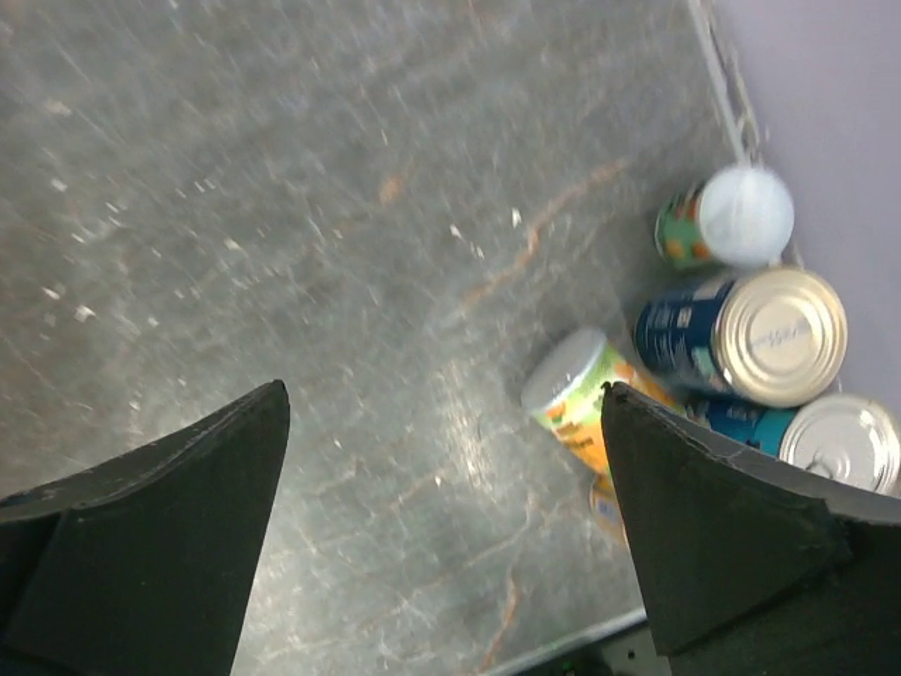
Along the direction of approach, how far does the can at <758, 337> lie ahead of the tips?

12.1 centimetres

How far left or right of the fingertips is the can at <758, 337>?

right by 18.3 centimetres

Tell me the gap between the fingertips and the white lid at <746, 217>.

30.8 centimetres

